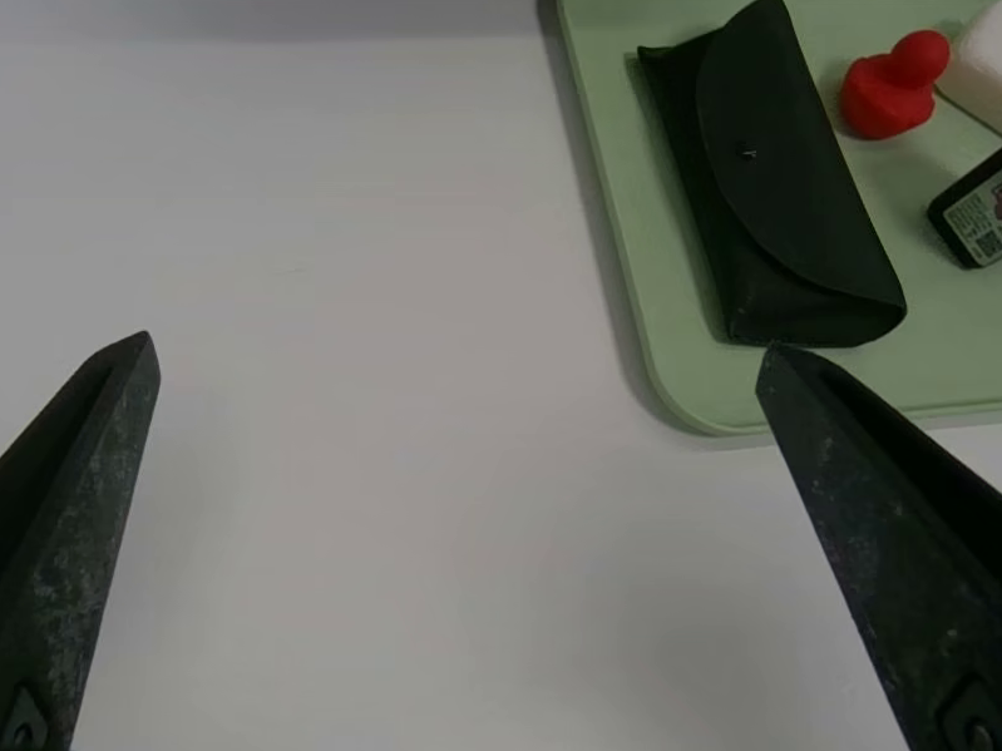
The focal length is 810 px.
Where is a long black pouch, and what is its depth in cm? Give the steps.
Position in the image: (804, 276)
Opposite edges: (695, 219), (843, 158)
Apparent span = √((843 − 695)² + (219 − 158)²) = 160 px
True span ≈ 6.7 cm
Distance from the camera = focal length × true span ÷ apparent span = 810 × 6.7 ÷ 160 = 33.9 cm
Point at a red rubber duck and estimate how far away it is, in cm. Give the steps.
Position in the image: (888, 88)
Opposite edges: (883, 54), (918, 124)
Apparent span = √((918 − 883)² + (124 − 54)²) = 78 px
True span ≈ 3.9 cm
Distance from the camera = focal length × true span ÷ apparent span = 810 × 3.9 ÷ 78 = 40.5 cm
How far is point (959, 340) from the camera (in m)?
0.37
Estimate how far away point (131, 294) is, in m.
0.33
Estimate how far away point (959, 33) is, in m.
0.44
